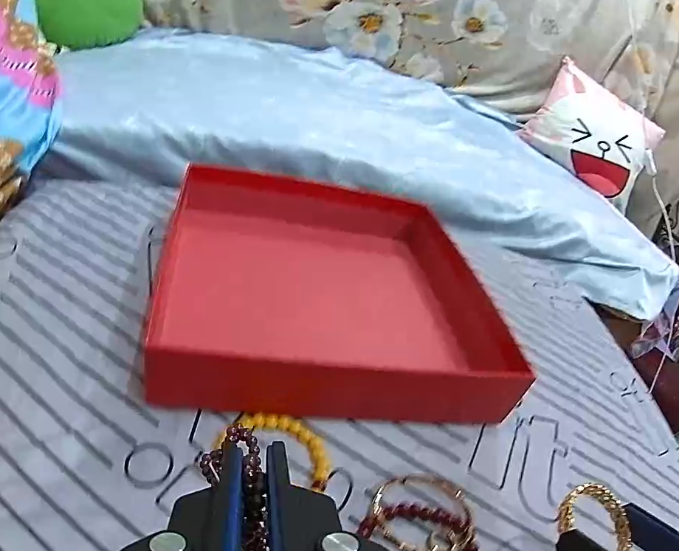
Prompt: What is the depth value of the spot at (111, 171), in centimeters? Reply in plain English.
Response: From the lens, the spot at (111, 171) is about 48.8 centimeters away.

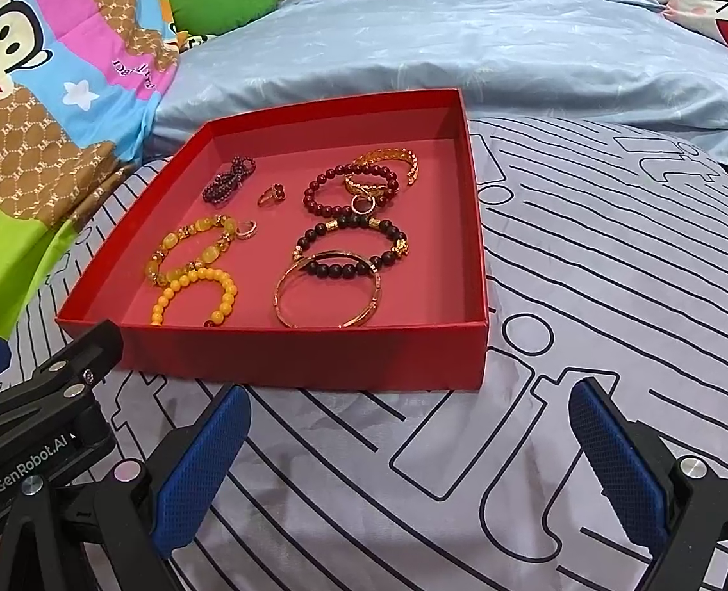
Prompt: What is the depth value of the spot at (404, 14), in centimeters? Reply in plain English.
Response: From the lens, the spot at (404, 14) is about 60.0 centimeters away.

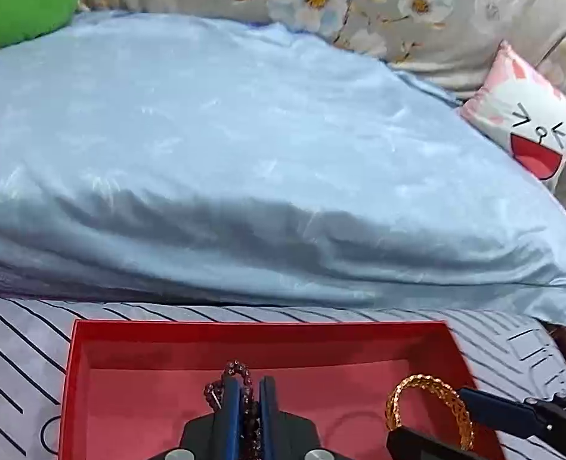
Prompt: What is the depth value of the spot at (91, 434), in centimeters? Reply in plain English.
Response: From the lens, the spot at (91, 434) is about 15.4 centimeters away.

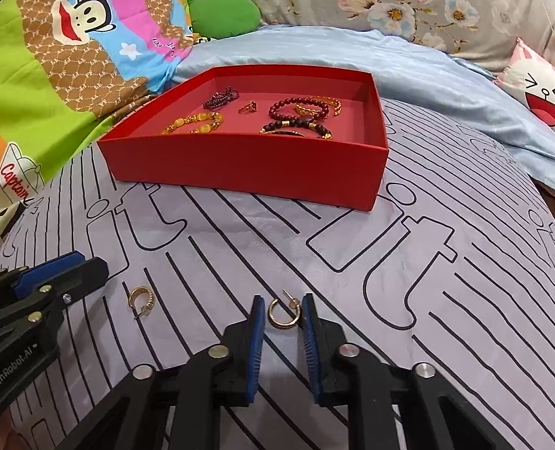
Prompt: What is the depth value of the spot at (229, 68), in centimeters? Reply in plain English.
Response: From the lens, the spot at (229, 68) is about 32.4 centimeters away.

